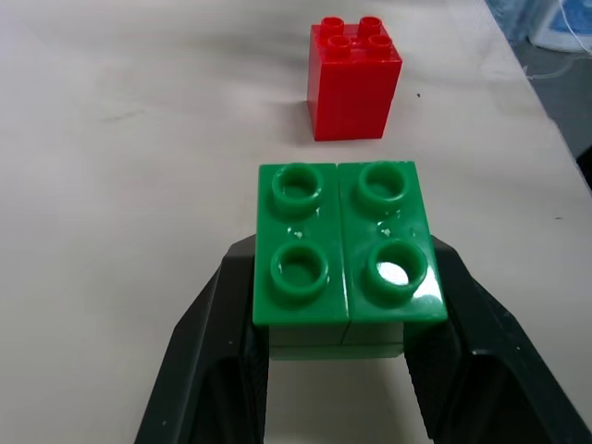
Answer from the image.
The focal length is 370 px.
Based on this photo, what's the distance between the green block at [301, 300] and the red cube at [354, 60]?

10.2 centimeters

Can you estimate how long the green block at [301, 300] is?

3.6 centimeters

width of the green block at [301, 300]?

1.6 centimeters

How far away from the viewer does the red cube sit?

13.3 centimeters

